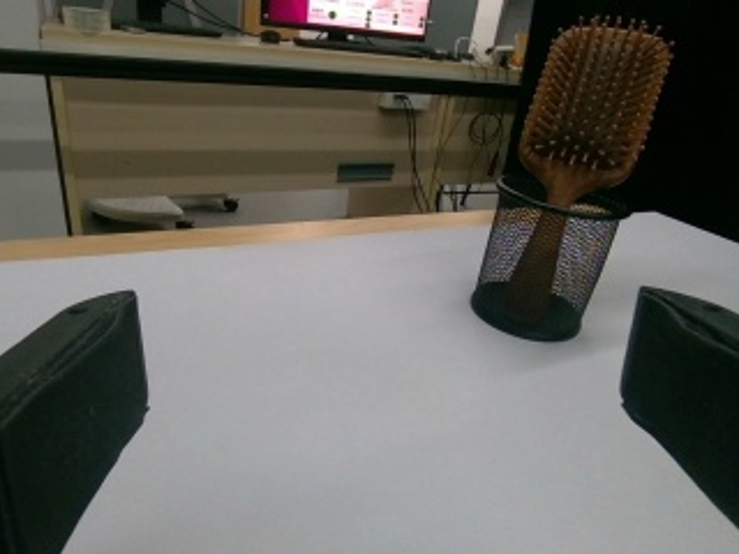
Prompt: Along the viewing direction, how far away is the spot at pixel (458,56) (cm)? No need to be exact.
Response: 182 cm

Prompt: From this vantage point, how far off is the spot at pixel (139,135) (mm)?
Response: 1301 mm

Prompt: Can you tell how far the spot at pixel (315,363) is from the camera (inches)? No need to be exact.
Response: 12 in

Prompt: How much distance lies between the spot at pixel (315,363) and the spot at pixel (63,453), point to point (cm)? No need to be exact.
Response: 25 cm

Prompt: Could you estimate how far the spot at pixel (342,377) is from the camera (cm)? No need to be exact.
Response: 30 cm

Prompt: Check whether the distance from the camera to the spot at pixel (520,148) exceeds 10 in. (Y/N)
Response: Y

